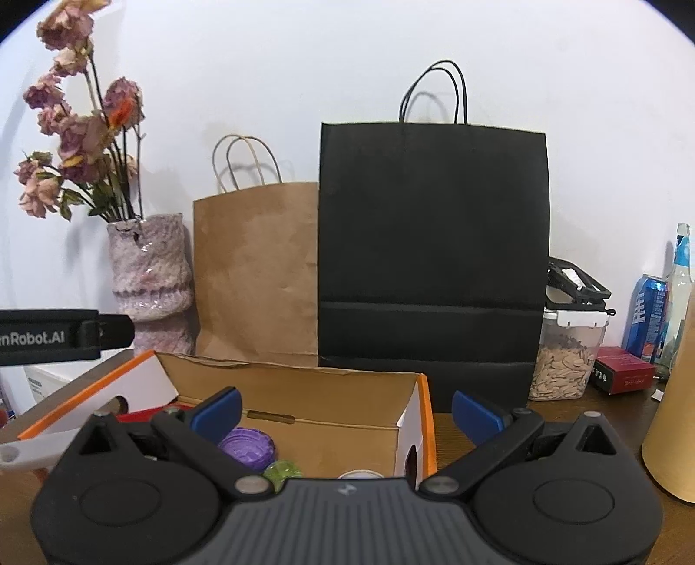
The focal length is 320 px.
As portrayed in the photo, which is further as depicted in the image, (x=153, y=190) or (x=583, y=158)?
(x=153, y=190)

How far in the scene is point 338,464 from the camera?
279 mm

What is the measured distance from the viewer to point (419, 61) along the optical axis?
349 mm

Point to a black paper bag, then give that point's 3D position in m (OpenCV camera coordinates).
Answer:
[432,244], at (0.086, -0.072, 0.319)

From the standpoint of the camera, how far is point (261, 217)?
388mm

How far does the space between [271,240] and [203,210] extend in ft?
0.453

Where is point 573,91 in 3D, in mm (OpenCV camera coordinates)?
(347, -344, 315)

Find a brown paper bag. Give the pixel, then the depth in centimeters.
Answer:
[256,270], 39.8 centimeters

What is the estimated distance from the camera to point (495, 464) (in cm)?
6.2

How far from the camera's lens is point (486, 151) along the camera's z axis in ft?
0.931

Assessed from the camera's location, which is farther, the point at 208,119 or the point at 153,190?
the point at 153,190

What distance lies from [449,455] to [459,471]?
0.256 meters

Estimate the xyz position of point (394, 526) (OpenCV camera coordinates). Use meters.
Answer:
(0.008, 0.036, 0.045)

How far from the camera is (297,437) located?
1.042 feet

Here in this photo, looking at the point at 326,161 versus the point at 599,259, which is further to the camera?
the point at 599,259

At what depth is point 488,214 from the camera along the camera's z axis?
300mm

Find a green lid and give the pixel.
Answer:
[282,472]

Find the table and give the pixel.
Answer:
(452, 428)

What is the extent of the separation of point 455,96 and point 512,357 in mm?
357

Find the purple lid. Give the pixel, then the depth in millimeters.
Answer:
[248, 448], 278 millimeters

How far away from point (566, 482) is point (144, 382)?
1.317 feet

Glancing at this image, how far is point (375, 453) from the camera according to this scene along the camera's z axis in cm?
29.1
